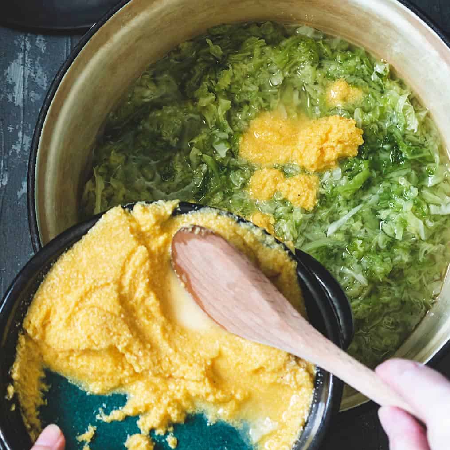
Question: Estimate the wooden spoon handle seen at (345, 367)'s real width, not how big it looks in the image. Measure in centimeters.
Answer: 1.4cm.

